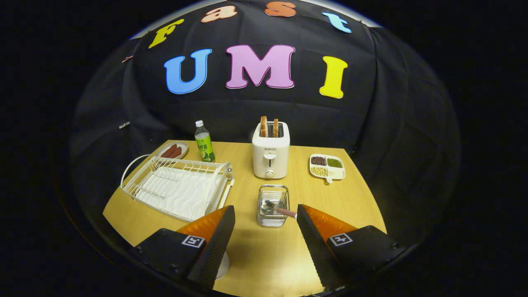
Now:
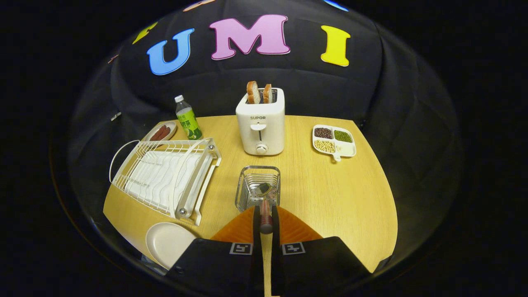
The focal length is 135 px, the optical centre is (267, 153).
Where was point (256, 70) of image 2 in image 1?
[265, 102]
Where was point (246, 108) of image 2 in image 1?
[260, 140]
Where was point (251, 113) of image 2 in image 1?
[265, 145]
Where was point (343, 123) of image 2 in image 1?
[335, 151]
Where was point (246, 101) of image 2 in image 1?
[260, 134]
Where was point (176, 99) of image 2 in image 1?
[197, 123]
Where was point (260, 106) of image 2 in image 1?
[271, 139]
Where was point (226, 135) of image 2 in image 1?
[237, 160]
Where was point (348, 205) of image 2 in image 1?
[339, 216]
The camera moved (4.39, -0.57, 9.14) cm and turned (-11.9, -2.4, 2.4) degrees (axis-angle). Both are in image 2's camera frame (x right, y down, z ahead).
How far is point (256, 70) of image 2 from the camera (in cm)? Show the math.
In image 1: (265, 102)
Lens distortion: too large to triangulate
Depth by eye ≈ 48.1 cm
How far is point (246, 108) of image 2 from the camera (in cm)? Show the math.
In image 1: (260, 140)
Lens distortion: too large to triangulate
Depth by eye ≈ 30.9 cm
